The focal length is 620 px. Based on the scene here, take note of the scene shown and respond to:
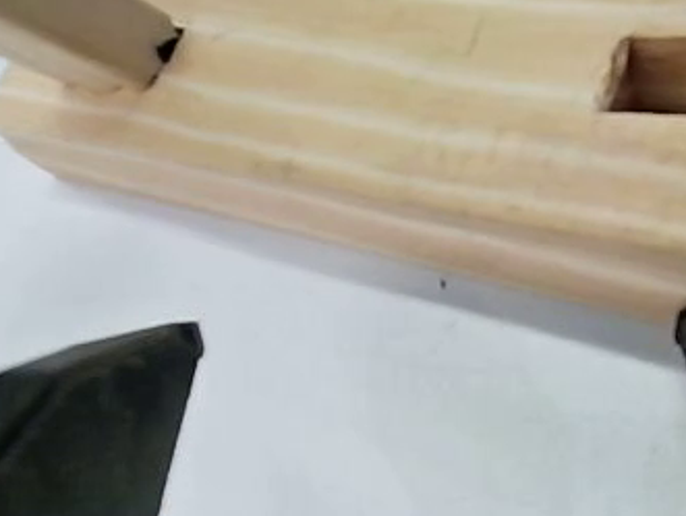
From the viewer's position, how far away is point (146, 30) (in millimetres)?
156

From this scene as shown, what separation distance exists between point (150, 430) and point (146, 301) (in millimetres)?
96

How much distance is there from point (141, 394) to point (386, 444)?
0.184 feet

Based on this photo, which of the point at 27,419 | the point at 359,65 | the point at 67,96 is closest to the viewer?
the point at 27,419

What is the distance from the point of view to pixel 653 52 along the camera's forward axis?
9.9cm

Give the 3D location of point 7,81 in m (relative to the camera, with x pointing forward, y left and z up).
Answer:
(0.194, 0.095, 0.050)

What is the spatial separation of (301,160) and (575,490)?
0.078 meters

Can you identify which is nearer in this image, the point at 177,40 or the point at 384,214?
the point at 384,214

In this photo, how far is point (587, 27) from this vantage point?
0.104 meters

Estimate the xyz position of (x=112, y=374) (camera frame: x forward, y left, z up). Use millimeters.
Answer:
(76, 27, -14)

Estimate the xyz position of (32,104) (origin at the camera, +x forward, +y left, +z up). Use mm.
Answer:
(183, 84, 41)

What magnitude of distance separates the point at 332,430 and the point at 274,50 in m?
0.082

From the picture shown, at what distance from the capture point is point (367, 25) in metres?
0.130

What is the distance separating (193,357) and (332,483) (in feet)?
0.152

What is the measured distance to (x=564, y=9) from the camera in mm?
108

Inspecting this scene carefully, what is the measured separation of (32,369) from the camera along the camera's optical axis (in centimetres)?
7.1

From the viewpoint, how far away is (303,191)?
12.6cm

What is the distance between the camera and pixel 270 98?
0.135 m

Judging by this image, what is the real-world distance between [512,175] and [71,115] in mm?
122

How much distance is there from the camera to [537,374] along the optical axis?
11.3 cm

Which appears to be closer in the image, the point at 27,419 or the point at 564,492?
the point at 27,419

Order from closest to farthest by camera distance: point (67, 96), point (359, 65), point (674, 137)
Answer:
point (674, 137) < point (359, 65) < point (67, 96)

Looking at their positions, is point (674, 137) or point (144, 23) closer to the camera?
point (674, 137)
